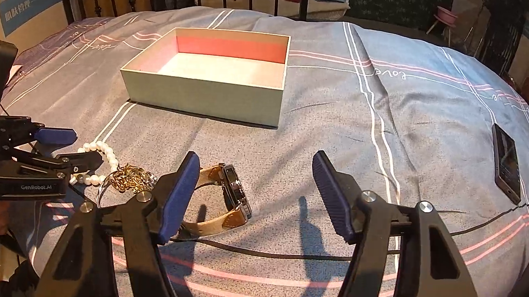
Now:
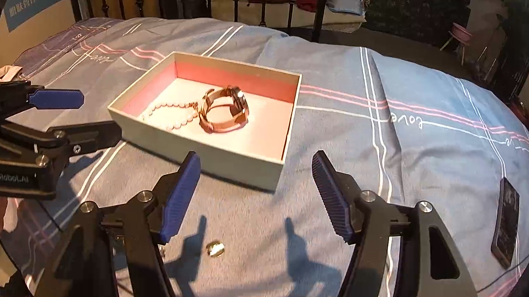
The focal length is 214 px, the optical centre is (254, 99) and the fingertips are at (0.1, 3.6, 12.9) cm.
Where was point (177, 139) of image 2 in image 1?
[185, 84]
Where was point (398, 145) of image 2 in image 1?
[384, 90]
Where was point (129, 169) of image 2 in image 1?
[142, 121]
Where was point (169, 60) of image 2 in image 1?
[171, 34]
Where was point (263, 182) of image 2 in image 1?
[266, 117]
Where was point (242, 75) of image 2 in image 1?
[238, 43]
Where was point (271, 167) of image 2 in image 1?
[273, 97]
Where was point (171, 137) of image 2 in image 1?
[179, 83]
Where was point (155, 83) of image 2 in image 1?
[160, 54]
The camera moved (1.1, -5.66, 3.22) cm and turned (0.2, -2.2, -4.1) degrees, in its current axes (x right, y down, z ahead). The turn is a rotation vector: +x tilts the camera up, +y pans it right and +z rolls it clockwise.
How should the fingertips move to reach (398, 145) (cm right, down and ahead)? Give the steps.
Match in image 1: (384, 90)
Lens distortion: too large to triangulate
Depth ≈ 22.7 cm
Right of the camera ≈ 18.6 cm
Down from the camera ≈ 6.0 cm
Offset = (right, down, depth) - fingertips = (18.6, 6.0, 22.7) - (0.1, 3.6, 12.9) = (18.5, 2.4, 9.8) cm
Between the fingers? no
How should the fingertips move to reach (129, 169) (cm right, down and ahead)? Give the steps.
Match in image 1: (142, 121)
Lens distortion: too large to triangulate
Depth ≈ 19.1 cm
Right of the camera ≈ -13.3 cm
Down from the camera ≈ 7.5 cm
Offset = (right, down, depth) - fingertips = (-13.3, 7.5, 19.1) - (0.1, 3.6, 12.9) = (-13.4, 3.9, 6.2) cm
Between the fingers? no
